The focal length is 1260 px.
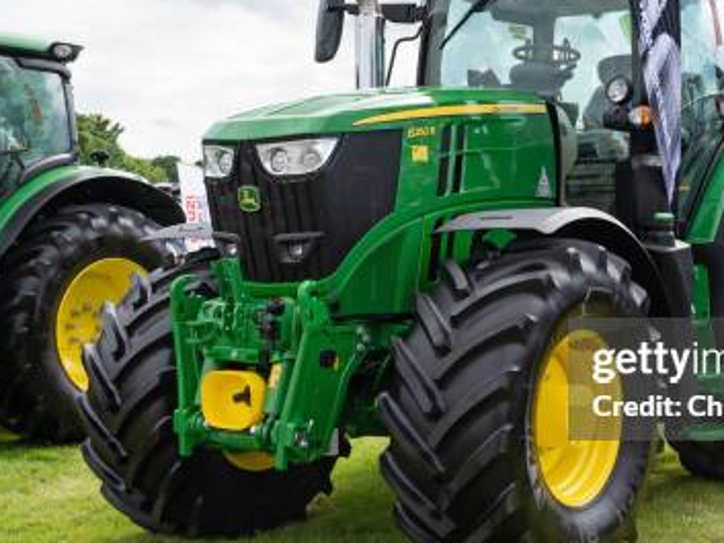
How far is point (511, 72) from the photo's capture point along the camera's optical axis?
5799 mm

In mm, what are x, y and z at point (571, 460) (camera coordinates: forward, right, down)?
(4646, 773, 698)

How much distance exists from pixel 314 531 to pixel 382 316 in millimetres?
1157

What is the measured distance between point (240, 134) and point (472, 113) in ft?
2.84

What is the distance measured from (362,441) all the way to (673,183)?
2.48 metres

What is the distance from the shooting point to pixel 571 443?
15.2ft

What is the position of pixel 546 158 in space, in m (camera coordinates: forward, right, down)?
(5.00, 0.74, -0.45)

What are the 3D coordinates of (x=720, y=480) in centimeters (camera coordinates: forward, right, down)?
(602, 173, 101)

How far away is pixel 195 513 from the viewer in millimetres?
5020

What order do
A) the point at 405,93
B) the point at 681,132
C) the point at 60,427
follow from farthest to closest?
the point at 60,427 > the point at 681,132 > the point at 405,93

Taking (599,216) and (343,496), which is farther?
(343,496)

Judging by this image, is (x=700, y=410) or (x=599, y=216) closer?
(x=599, y=216)

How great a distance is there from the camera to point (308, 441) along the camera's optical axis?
432 centimetres

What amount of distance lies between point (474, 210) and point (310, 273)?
2.22 ft

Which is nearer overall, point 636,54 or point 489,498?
point 489,498

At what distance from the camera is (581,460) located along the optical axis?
4659mm

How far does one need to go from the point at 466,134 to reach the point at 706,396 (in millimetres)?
1841

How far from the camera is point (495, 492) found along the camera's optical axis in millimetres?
3997

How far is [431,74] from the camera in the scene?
19.9ft

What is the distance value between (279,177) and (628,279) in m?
1.33

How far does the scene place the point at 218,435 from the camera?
4511 millimetres

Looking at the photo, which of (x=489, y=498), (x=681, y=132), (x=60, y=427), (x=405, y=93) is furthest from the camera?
(x=60, y=427)

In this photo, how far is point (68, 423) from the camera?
765 cm
